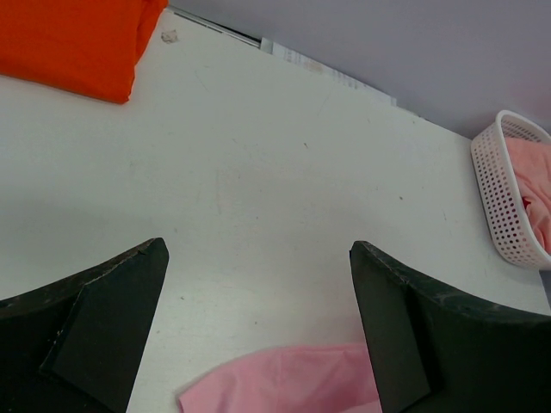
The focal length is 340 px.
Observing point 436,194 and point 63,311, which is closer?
point 63,311

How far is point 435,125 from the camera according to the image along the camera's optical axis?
748mm

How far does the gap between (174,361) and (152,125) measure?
29.4 centimetres

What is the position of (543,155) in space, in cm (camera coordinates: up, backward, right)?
(12.2, -74.9, 61.6)

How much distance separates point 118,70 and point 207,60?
0.15 meters

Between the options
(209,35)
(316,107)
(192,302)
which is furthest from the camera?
(316,107)

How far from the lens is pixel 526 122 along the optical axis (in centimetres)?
76.3

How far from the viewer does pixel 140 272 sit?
4.80 inches

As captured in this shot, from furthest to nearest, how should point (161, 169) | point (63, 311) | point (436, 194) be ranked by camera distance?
1. point (436, 194)
2. point (161, 169)
3. point (63, 311)

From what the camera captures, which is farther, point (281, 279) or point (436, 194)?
point (436, 194)

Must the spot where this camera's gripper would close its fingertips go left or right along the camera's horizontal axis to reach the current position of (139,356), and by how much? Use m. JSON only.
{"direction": "left", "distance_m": 0.042}

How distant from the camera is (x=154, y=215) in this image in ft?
1.33

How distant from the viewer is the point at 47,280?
0.34 m

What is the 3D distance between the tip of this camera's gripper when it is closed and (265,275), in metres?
0.30

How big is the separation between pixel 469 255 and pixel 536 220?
0.426 feet

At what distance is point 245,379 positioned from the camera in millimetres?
385

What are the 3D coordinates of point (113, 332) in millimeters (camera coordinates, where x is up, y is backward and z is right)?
(-37, -101, -47)

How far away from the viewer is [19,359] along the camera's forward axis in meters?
0.06

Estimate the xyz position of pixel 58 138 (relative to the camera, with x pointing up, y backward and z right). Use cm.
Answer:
(8.3, -38.8, -24.5)

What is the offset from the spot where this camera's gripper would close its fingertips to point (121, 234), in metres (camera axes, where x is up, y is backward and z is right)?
(-0.011, -0.233, -0.162)

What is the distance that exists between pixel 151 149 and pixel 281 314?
0.27 metres

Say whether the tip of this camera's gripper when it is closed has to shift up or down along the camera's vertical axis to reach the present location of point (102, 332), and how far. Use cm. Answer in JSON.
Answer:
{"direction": "down", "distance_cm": 1.8}

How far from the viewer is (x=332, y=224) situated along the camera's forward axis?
52.0 cm

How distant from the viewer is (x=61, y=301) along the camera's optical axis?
7.9cm

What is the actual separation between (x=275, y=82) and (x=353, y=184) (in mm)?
219

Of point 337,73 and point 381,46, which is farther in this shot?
point 337,73

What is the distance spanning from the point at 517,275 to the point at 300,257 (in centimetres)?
51.5
